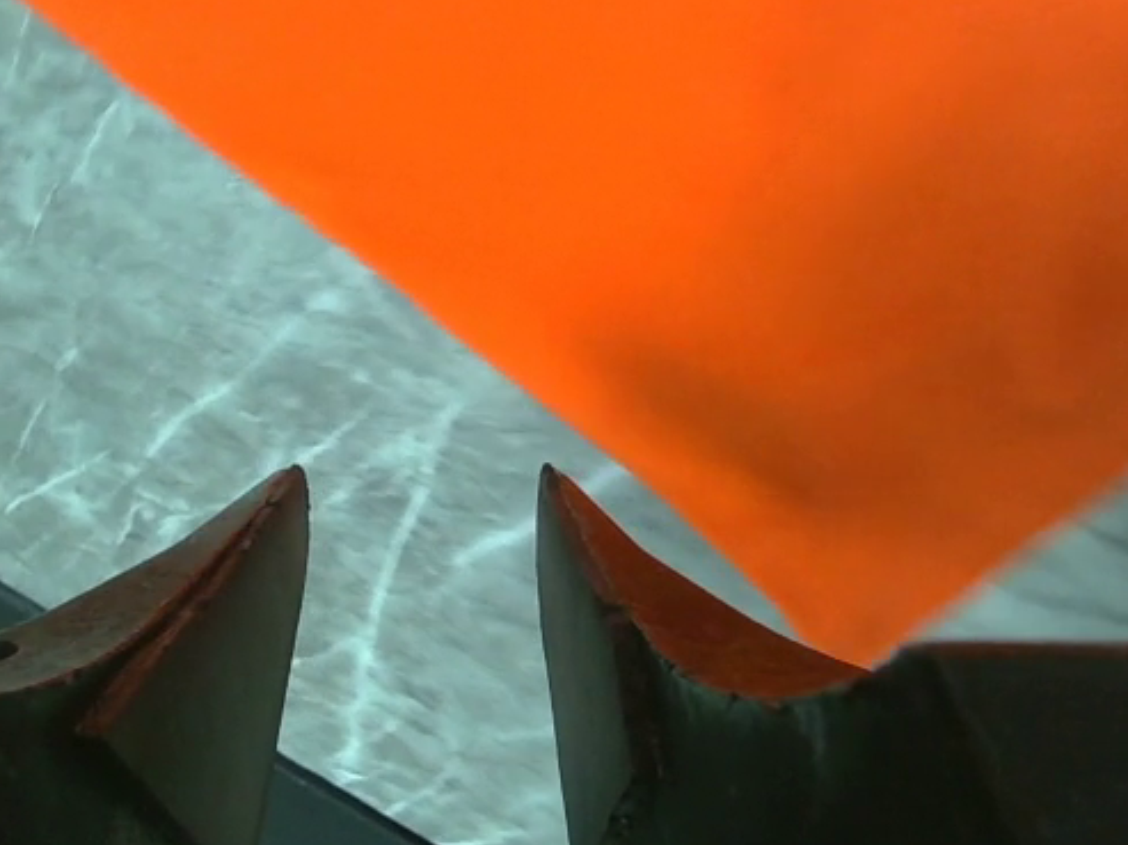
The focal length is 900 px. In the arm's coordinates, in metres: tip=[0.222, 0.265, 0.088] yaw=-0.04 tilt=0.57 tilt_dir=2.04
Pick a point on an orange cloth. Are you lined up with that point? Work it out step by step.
Orange cloth: at (760, 138)
Going straight down, the gripper lands at: (531, 339)
Gap right in the picture ≈ 0.047 m
Gap up in the picture ≈ 0.049 m
Picture right, in the arm's axes = (cos(yaw), sin(yaw)) = (cos(-0.04), sin(-0.04)) = (0.999, -0.040)
Picture up, in the arm's axes = (-sin(yaw), cos(yaw)) = (0.040, 0.999)
Move = gap right · picture right + gap up · picture up = 0.047 · (0.999, -0.040) + 0.049 · (0.040, 0.999) = (0.049, 0.047) m
Target = tip + move = (0.222, 0.265) + (0.049, 0.047) = (0.271, 0.312) m
Length of the move = √(0.049² + 0.047²) = 0.068 m
Lined up (within 0.02 m)? 0.068 ≥ 0.02, so no
